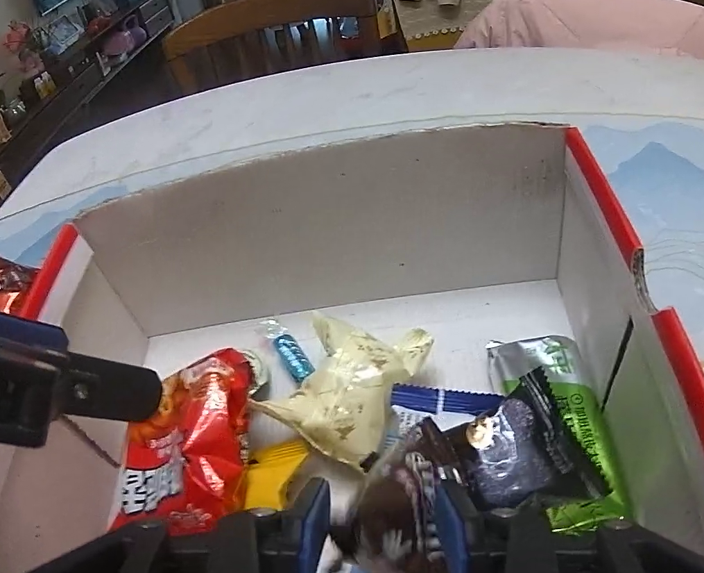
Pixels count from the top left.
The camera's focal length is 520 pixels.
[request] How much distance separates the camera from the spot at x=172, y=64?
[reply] Roughly 97.8 cm.
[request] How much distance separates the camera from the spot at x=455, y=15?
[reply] Roughly 170.3 cm.
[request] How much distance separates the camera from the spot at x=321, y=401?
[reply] Roughly 21.8 cm.
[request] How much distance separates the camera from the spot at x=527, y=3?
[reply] Roughly 67.9 cm.
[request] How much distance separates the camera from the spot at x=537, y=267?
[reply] Roughly 29.1 cm.
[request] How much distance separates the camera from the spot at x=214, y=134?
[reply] Roughly 53.7 cm.
